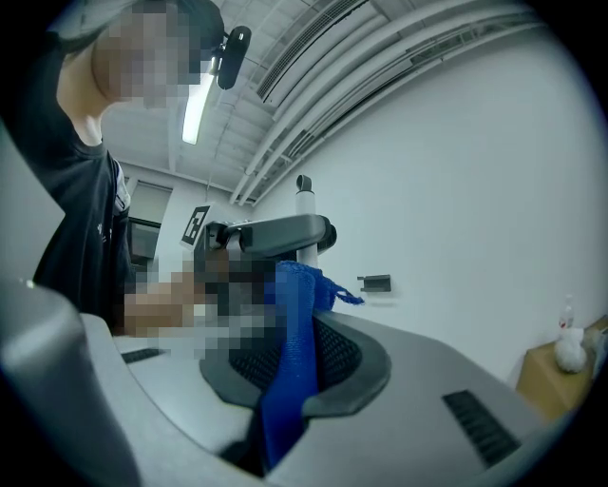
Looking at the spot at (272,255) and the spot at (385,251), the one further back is the spot at (385,251).
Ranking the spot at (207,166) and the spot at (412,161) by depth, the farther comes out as the spot at (207,166).
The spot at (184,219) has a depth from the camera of 79.0 inches.
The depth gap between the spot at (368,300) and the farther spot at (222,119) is 20.9 inches.
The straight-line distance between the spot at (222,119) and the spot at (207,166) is 39.1 inches.
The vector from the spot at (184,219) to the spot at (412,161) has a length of 116.6 inches.
